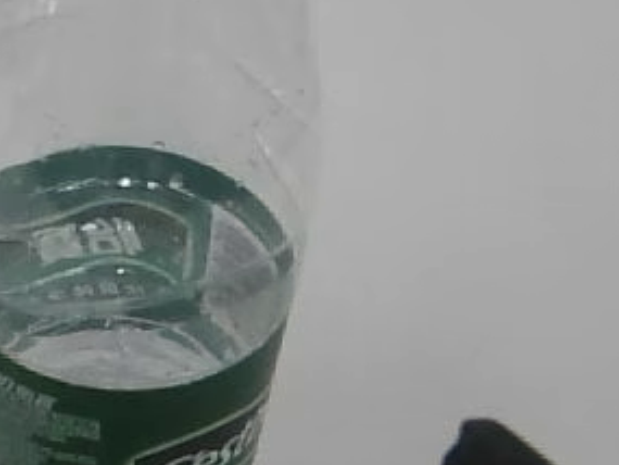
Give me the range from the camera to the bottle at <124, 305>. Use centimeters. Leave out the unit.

15.6

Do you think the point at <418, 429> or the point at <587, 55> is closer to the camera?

point at <418, 429>

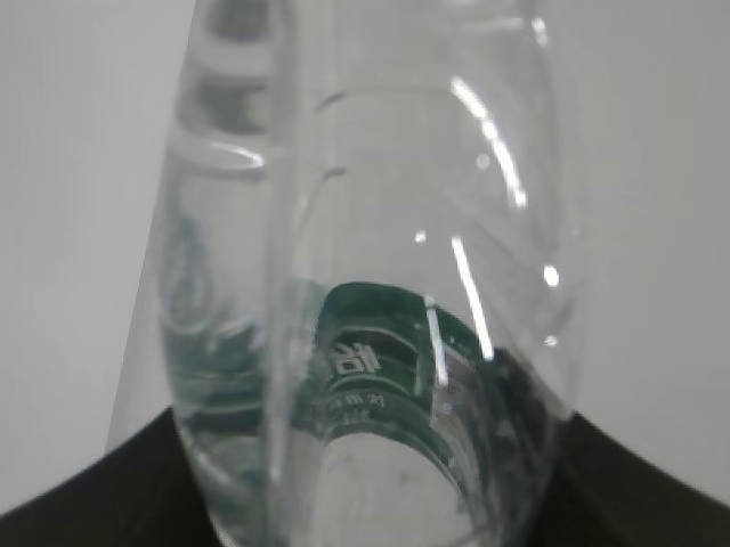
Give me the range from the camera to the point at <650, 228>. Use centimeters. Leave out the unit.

34.4

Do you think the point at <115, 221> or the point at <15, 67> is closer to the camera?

point at <15, 67>

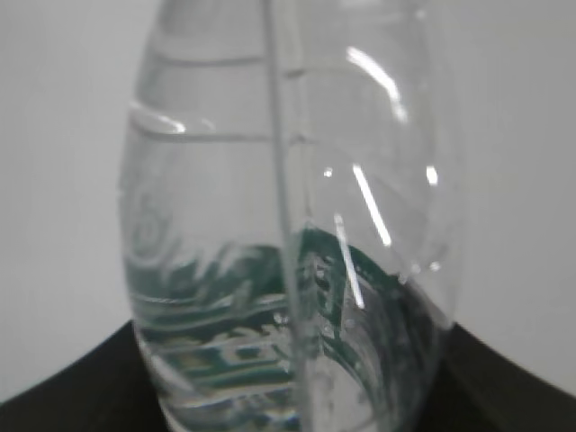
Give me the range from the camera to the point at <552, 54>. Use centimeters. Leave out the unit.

25.5

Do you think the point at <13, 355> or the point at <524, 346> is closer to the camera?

point at <524, 346>

